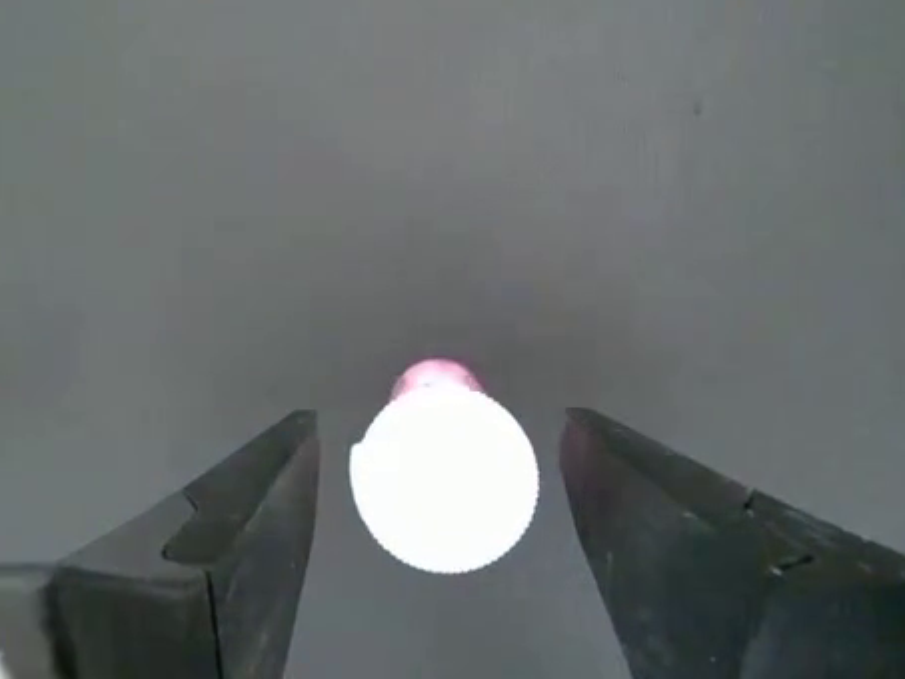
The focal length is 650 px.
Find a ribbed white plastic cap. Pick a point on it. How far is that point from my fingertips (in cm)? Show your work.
Where the fingertips would meet: at (439, 432), depth ≈ 10.9 cm
Ribbed white plastic cap: at (444, 482), depth ≈ 9.4 cm
Forward = object depth − fingertip depth = 9.4 − 10.9 = -1.5 cm
Right of the fingertips ≈ -0.1 cm
Down from the fingertips ≈ 0.5 cm
Distance = √(forward² + right² + down²) = √((-1.5)² + (-0.1)² + 0.5²) = 1.6 cm
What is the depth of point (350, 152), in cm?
15.3
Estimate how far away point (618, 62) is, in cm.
14.7
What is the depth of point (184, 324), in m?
0.16
